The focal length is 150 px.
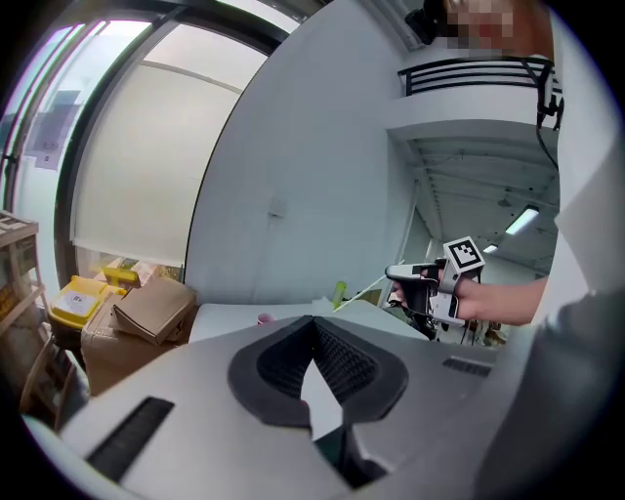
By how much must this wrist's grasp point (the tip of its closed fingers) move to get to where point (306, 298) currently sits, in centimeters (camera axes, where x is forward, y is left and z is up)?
(88.3, 4.6, -29.5)

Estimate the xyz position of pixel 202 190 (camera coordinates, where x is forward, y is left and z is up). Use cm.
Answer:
(49.0, 43.7, 23.1)

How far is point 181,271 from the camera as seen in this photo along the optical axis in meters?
0.54

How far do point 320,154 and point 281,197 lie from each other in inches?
14.52

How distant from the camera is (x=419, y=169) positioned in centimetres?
163.1

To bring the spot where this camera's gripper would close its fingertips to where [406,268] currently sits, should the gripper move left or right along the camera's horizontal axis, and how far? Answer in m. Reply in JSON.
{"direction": "right", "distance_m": 0.189}

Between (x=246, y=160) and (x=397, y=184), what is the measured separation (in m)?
1.63

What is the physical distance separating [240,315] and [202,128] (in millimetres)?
1056

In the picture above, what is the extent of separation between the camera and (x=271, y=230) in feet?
2.40

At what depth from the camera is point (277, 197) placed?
27.72 inches

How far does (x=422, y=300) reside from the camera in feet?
0.84

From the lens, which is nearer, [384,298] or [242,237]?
[242,237]

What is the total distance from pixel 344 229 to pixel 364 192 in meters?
0.37

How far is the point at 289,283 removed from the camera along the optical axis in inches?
34.50

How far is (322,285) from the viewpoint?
1.07 metres

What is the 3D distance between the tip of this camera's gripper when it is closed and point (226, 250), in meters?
0.64

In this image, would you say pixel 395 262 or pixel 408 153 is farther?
pixel 395 262

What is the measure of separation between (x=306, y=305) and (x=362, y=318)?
1.144ft

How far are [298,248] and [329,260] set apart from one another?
294 mm

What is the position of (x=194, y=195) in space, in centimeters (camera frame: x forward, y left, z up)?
(69.4, 67.5, 30.5)

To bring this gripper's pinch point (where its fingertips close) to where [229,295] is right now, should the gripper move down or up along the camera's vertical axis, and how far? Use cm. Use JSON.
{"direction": "down", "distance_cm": 18.2}

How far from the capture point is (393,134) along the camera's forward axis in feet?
3.97

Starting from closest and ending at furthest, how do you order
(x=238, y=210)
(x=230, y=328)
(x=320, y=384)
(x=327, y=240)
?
(x=320, y=384)
(x=230, y=328)
(x=238, y=210)
(x=327, y=240)

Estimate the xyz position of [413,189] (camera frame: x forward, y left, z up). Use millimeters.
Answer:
(1911, -1563, 899)

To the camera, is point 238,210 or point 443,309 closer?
point 443,309

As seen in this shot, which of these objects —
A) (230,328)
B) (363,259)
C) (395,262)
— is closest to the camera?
(230,328)

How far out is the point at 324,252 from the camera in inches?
39.26
